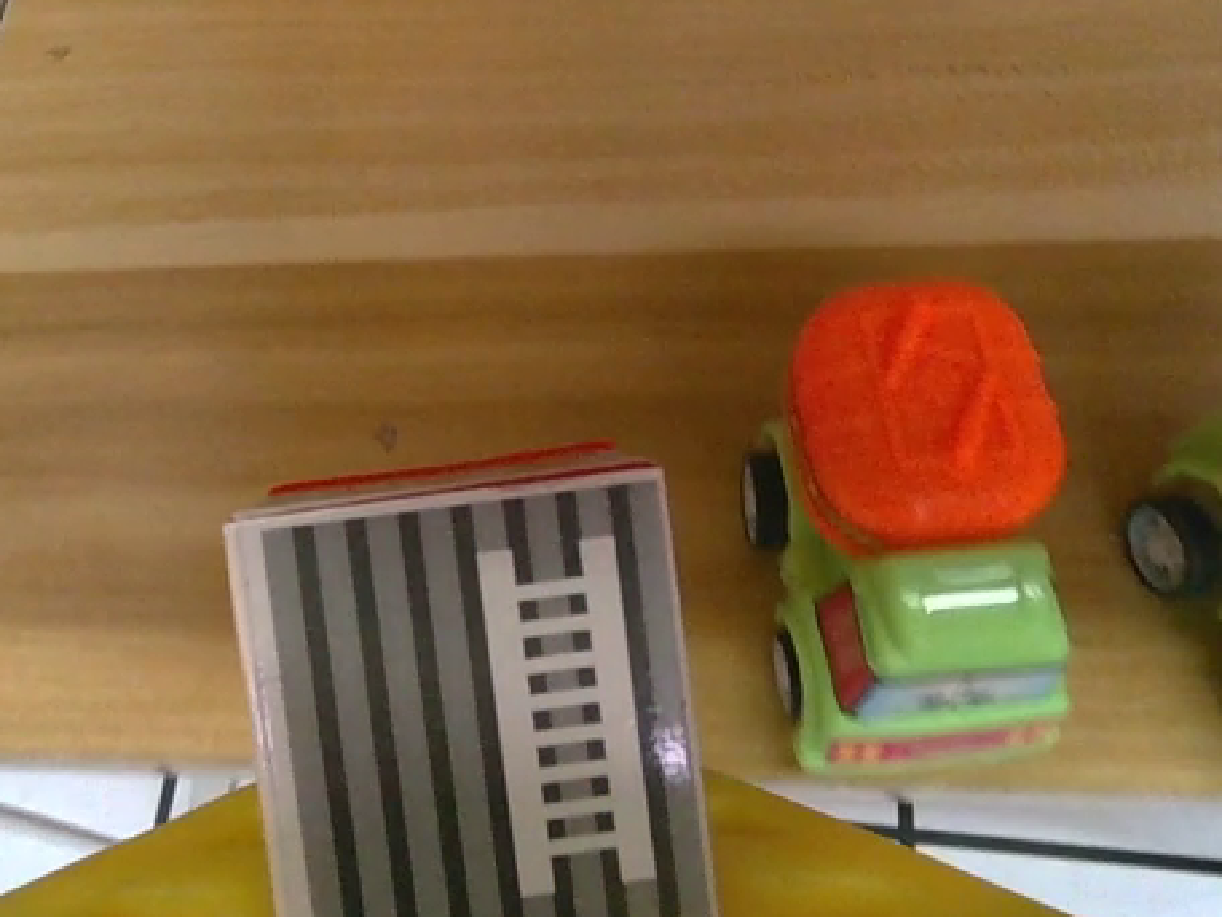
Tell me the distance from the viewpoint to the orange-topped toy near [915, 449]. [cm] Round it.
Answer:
around 11 centimeters
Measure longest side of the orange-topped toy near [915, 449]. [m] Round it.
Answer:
around 0.06 meters
